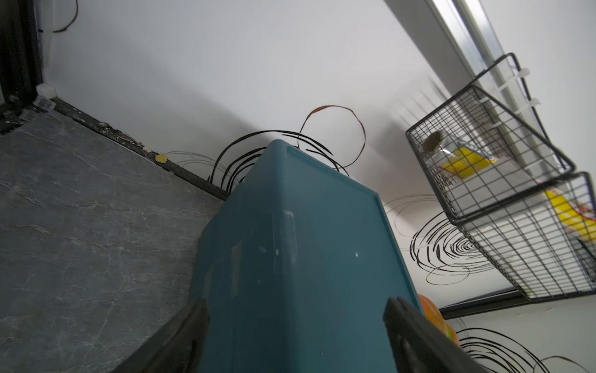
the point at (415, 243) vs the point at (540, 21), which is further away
The point at (415, 243).
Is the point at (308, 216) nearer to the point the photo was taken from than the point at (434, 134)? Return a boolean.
True
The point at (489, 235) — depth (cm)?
20.5 centimeters.
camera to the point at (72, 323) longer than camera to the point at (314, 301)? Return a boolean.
True
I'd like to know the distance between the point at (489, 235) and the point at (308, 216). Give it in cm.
18.3 centimeters.
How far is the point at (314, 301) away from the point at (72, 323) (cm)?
26.3 centimeters.
